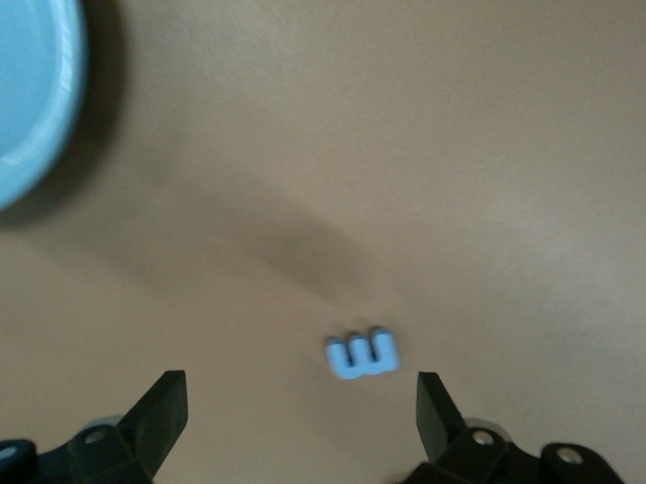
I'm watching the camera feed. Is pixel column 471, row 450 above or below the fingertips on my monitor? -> below
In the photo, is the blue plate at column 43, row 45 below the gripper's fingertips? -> no
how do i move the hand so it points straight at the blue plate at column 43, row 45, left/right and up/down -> left by 13.3 cm, up by 16.1 cm
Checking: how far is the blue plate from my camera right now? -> 19.7 cm
